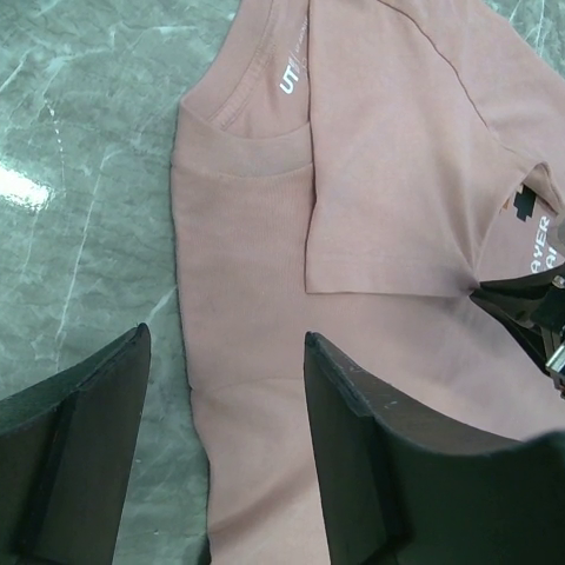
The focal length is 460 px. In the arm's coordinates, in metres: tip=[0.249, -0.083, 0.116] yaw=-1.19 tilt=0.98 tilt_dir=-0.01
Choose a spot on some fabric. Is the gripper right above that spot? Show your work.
Fabric: at (361, 141)
Where the gripper would land: (134, 316)
Error right in the picture ≈ 0.143 m
Error up in the picture ≈ 0.111 m
Picture right, in the arm's axes = (cos(yaw), sin(yaw)) = (cos(-1.19), sin(-1.19)) = (0.372, -0.928)
Picture up, in the arm's axes = (-sin(yaw), cos(yaw)) = (0.928, 0.372)
Move = error right × picture right + error up × picture up = 0.143 × (0.372, -0.928) + 0.111 × (0.928, 0.372) = (0.156, -0.091) m
Target = tip + move = (0.249, -0.083) + (0.156, -0.091) = (0.405, -0.174) m
Distance to move = √(0.156² + (-0.091)²) = 0.181 m
Lined up (within 0.02 m)? 0.181 ≥ 0.02, so no
